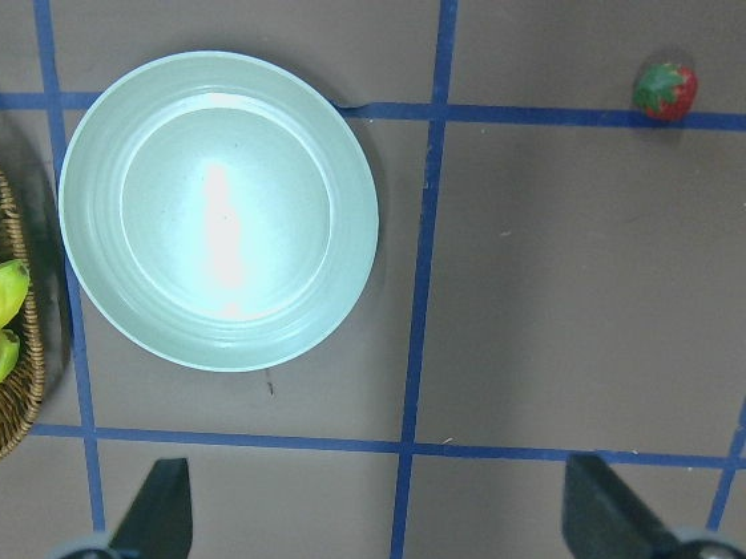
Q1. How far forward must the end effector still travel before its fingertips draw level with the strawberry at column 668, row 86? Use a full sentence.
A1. In the pointing direction, the distance still to close between the jaws and the strawberry at column 668, row 86 is 22 centimeters.

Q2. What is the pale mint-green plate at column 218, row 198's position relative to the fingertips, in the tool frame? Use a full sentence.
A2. To land the fingertips on the pale mint-green plate at column 218, row 198, translate the gripper 9 centimeters to the left, 6 centimeters up and 25 centimeters forward.

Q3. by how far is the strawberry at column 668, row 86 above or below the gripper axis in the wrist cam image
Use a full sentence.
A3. Seen from the wrist camera, the strawberry at column 668, row 86 sits off the gripper axis vertically, at 12 centimeters up.

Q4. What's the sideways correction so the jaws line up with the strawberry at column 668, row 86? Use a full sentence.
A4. Lining my fingers up with the strawberry at column 668, row 86 takes a sideways move of 17 centimeters to the right.

